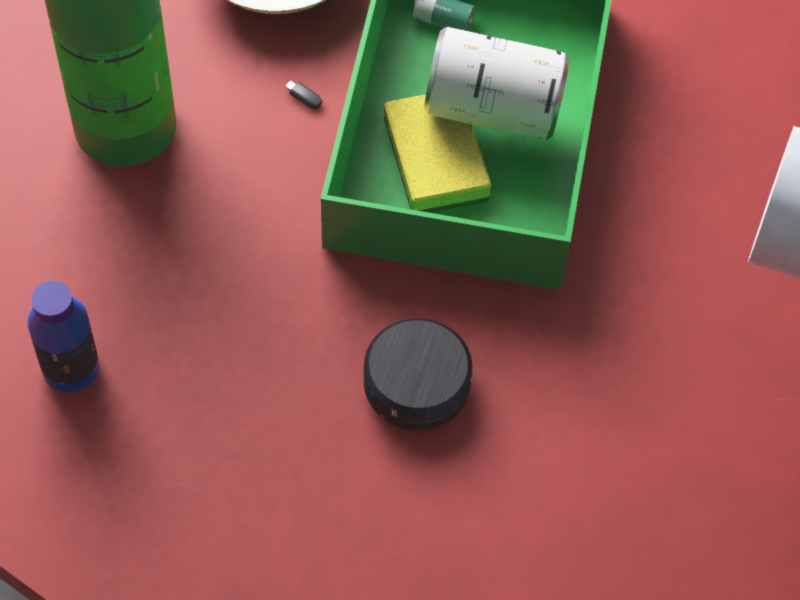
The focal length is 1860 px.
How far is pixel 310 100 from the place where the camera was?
5.255 ft

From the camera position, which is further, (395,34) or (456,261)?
(395,34)

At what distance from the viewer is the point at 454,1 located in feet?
5.364

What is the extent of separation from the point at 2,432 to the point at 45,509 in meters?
0.076

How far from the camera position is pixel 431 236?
1489 mm

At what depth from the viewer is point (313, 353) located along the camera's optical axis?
1.487m

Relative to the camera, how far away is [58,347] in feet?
4.594

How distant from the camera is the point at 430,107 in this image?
153.4cm

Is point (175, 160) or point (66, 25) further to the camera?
point (175, 160)

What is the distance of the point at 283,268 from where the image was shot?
1.526 metres

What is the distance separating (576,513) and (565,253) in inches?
8.13

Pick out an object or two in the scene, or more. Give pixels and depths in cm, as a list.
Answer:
- plug [304,94]: 160.5 cm
- battery [445,13]: 163.1 cm

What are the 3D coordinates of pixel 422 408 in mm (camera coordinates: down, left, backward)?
(83, -17, -1426)

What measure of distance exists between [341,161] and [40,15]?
0.328 m

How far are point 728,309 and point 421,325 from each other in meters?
0.257

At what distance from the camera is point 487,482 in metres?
1.434

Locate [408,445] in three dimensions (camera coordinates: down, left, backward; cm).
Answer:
(11.3, -0.7, -144.8)

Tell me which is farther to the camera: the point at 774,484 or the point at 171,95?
the point at 171,95
